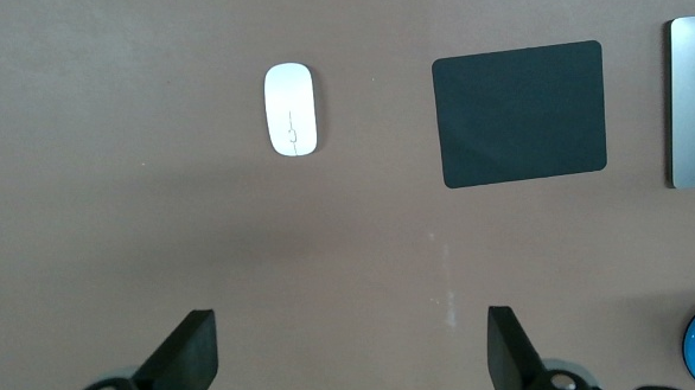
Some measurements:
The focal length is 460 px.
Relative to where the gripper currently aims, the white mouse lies 10 centimeters to the left and 10 centimeters up.
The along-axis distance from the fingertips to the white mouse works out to 40 centimeters.
